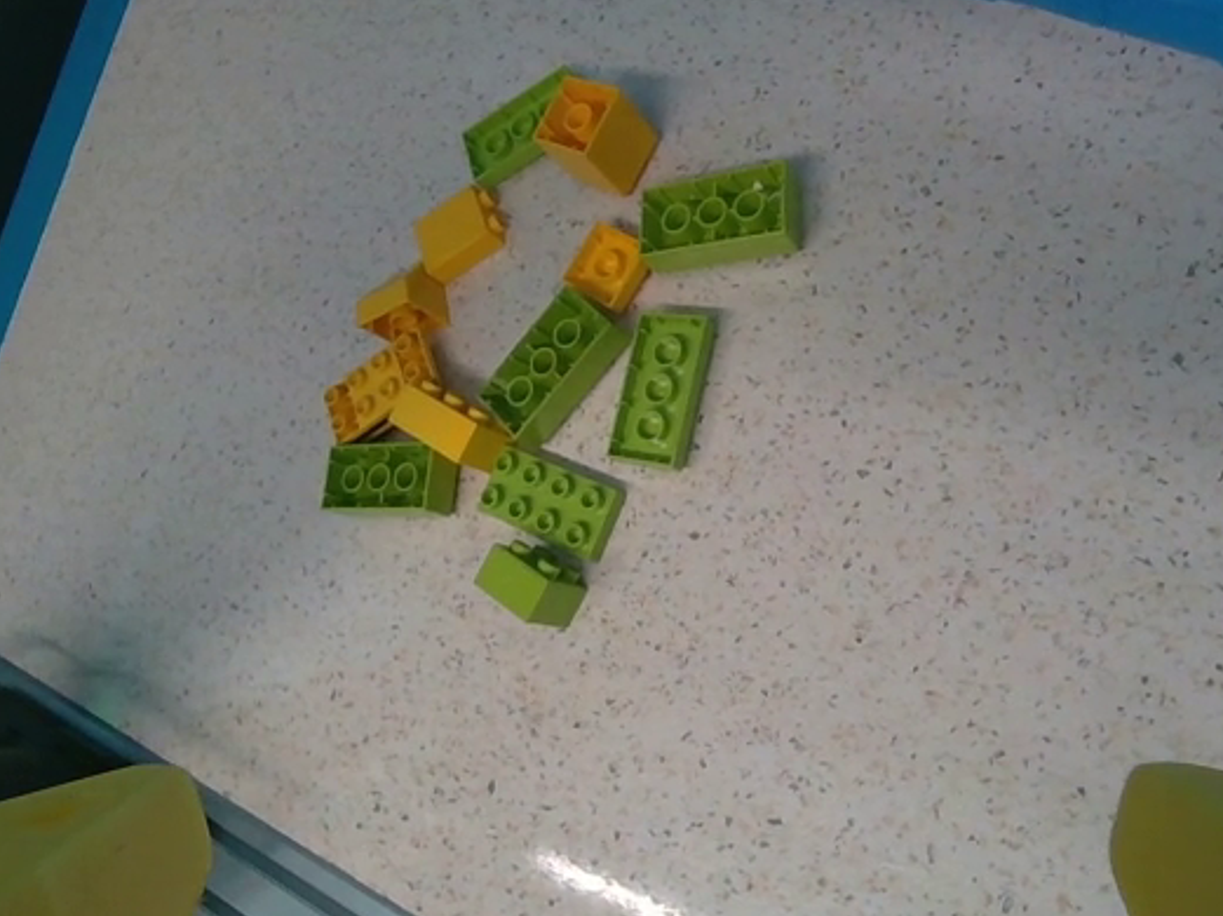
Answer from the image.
Prompt: If a loop walks image rows from top to bottom, which of the small green brick near [573, 344] or the orange lego near [595, 132] does it hit first?
Response: the orange lego

Prompt: If this photo were turned upside down, which would then appear higher in it: the orange lego near [595, 132] or the small green brick near [573, 344]?
Response: the small green brick

